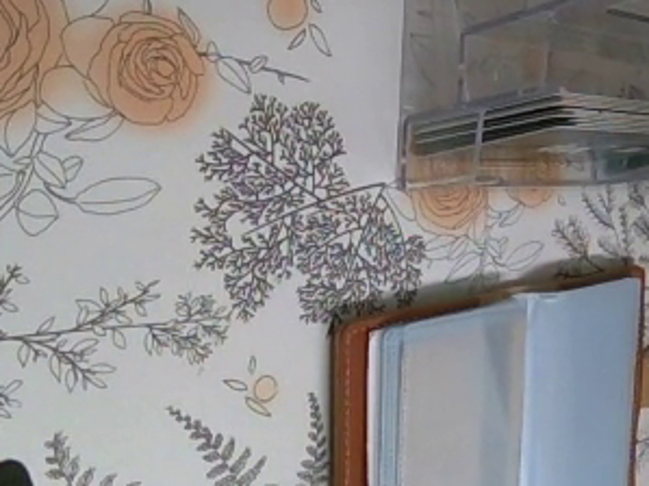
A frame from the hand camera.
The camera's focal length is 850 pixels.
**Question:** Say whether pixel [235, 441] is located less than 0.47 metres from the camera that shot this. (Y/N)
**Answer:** Y.

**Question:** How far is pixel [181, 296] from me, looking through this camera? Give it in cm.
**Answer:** It's about 22 centimetres away.

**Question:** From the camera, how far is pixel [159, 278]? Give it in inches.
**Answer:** Approximately 8 inches.

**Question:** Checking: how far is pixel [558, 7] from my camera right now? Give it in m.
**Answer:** Roughly 0.21 metres from the viewpoint.

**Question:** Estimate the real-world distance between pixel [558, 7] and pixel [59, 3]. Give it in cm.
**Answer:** About 12 centimetres.

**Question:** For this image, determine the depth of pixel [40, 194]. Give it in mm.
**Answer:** The depth is 191 millimetres.

